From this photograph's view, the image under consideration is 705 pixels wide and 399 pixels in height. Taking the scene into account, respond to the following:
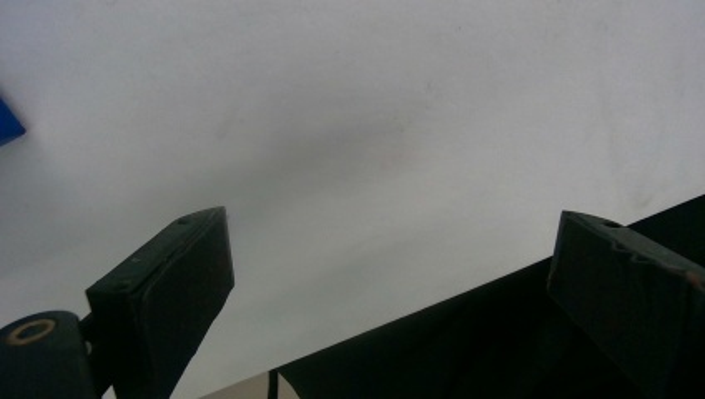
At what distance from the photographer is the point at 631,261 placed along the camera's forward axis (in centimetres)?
6.7

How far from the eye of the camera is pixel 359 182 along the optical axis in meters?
0.155

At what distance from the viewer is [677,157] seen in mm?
173

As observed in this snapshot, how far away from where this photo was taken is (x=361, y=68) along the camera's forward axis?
0.458 ft

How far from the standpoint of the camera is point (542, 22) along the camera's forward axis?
14.3 cm

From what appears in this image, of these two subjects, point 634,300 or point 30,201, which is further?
point 30,201

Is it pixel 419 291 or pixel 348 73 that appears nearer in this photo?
pixel 348 73

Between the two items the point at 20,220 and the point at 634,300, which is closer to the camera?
the point at 634,300

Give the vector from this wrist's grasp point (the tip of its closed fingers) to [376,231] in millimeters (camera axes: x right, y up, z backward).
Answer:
(1, -7, -51)

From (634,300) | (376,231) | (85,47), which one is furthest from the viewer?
(376,231)

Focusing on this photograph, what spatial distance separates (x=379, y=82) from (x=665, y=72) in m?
0.128

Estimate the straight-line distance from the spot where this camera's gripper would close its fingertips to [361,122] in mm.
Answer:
51

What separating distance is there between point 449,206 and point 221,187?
100 millimetres

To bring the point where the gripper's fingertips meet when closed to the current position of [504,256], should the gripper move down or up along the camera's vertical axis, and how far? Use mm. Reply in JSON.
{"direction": "down", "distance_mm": 21}

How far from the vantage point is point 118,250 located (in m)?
0.151

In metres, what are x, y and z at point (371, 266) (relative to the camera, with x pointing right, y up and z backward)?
(0.009, -0.031, -0.170)

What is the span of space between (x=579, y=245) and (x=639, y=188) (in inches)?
5.13

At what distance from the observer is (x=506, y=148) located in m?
0.159

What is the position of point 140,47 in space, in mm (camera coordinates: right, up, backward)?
(-75, 54, -127)

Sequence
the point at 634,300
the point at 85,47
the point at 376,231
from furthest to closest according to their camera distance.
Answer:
the point at 376,231 > the point at 85,47 > the point at 634,300

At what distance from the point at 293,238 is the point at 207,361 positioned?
7.9 centimetres

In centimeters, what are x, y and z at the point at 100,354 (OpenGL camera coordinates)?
(-4.3, -2.6, -6.1)

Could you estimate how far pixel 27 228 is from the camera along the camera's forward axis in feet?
0.469

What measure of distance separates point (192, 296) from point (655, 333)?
89 millimetres

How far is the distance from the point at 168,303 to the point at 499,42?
14.5 centimetres

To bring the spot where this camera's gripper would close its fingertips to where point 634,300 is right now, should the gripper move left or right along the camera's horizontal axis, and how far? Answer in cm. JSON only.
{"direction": "right", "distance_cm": 4.3}

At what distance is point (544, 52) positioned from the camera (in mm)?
147
